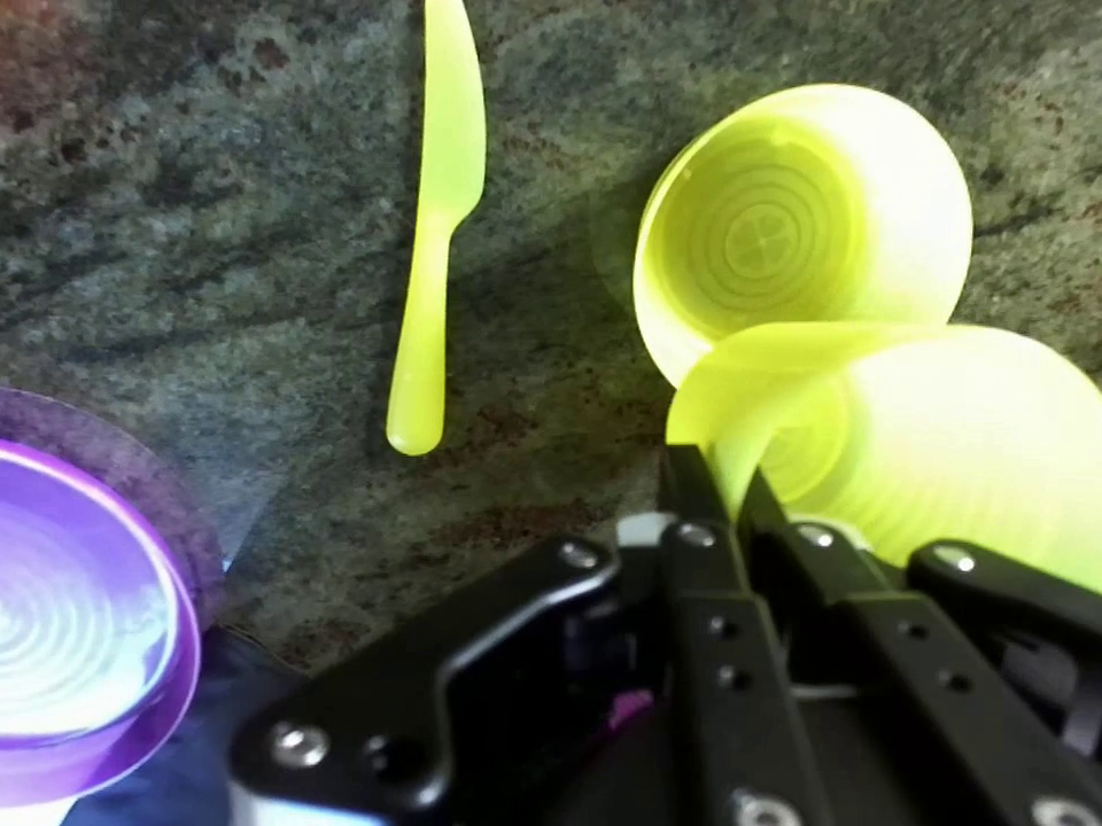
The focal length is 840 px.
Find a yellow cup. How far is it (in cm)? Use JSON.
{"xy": [806, 221], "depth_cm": 32.8}
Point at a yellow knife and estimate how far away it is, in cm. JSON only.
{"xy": [455, 124], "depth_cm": 29.9}
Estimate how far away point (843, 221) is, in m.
0.331
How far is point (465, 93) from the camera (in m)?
0.295
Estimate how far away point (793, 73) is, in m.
0.309
